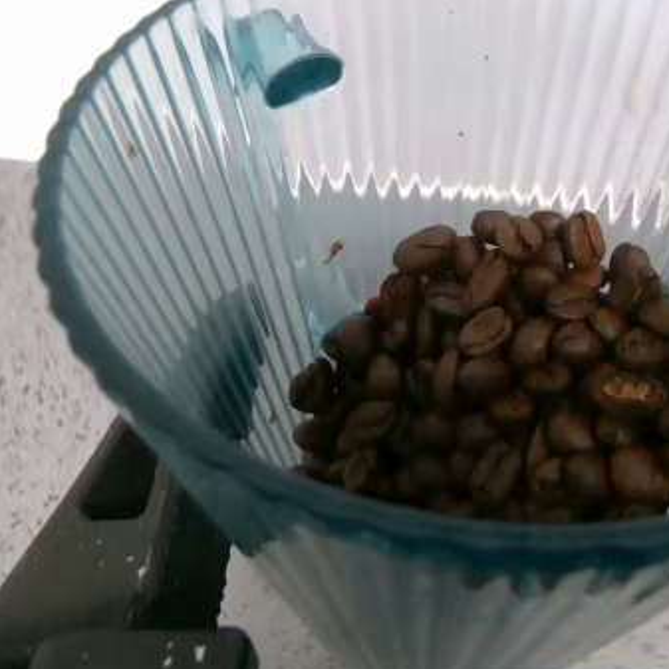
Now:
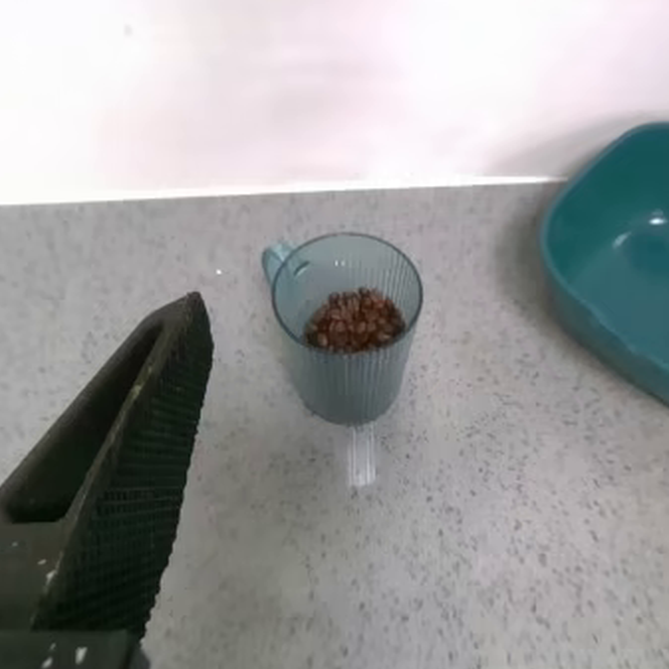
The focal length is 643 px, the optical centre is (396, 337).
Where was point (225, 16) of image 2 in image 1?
out of view
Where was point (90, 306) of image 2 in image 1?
[20, 332]
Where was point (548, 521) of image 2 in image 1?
out of view
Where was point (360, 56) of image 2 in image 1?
out of view
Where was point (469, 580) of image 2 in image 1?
out of view
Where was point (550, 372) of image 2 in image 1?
out of view
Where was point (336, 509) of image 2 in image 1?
out of view
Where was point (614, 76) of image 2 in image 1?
out of view
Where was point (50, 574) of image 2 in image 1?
on the gripper
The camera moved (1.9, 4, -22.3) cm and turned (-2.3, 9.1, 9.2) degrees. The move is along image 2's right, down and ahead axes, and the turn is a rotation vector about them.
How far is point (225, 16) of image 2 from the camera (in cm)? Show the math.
Match in image 1: out of view, so can't triangulate
Depth by eye ~ 41.7 cm
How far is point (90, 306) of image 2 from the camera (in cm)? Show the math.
Match in image 1: (20, 332)
Lens distortion: small
Without the rotation = (20, 332) rotated by (2.3, -9.1, -9.2) degrees = (-129, 380)
Disparity in x = -129 - 90 = -219 px
Pixels from centre = -129 - 396 = -525 px
Depth = (focal length * move right - pixels from centre * move ahead) / disparity = (643 * 1.9 - (-525) * (-22.3)) / (-219) = (1221.7 - 11707.5) / (-219) = -10485.8 / (-219) = 47.9 cm
